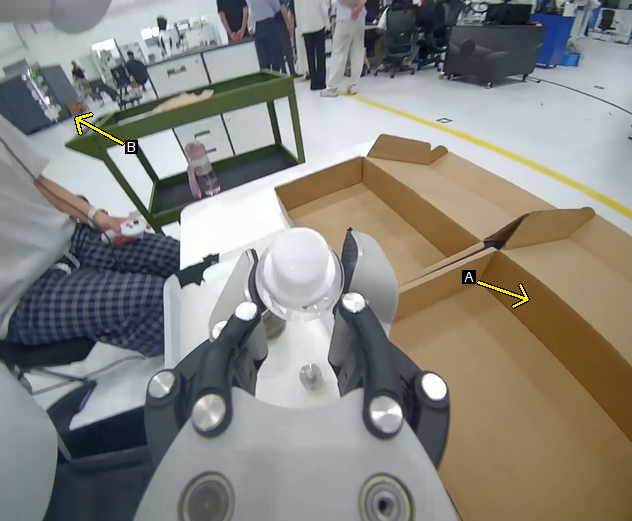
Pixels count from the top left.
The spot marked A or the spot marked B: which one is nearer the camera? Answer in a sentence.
Between the spot marked A and the spot marked B, the one that comes first in depth is the spot marked A.
